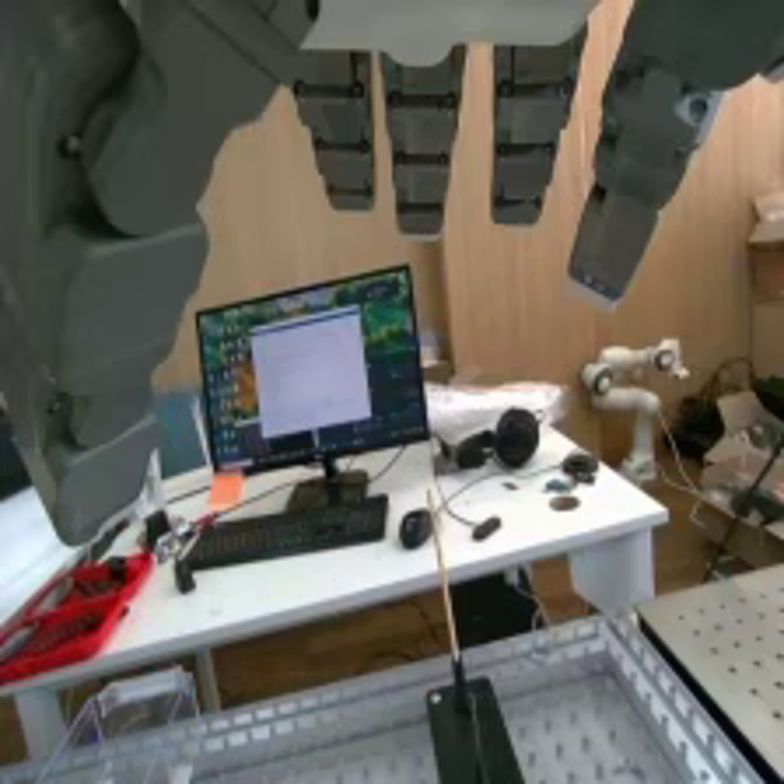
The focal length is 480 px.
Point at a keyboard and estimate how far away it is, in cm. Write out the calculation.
Pixel: (267, 537)
Opposite edges: (195, 549), (382, 519)
Size in pixels = √((382 - 195)² + (549 - 519)²) = 189 px
Real size ≈ 41.0 cm
Distance from the camera = focal length · real size / size in pixels = 480 · 41.0 / 189 = 104.1 cm
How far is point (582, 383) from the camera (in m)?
2.767
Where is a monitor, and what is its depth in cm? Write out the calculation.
Pixel: (327, 372)
Opposite edges: (206, 388), (418, 363)
Size in pixels = √((418 - 206)² + (388 - 363)²) = 213 px
Real size ≈ 51.7 cm
Distance from the camera = focal length · real size / size in pixels = 480 · 51.7 / 213 = 116.5 cm
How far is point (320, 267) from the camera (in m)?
2.712
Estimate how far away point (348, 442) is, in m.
1.144
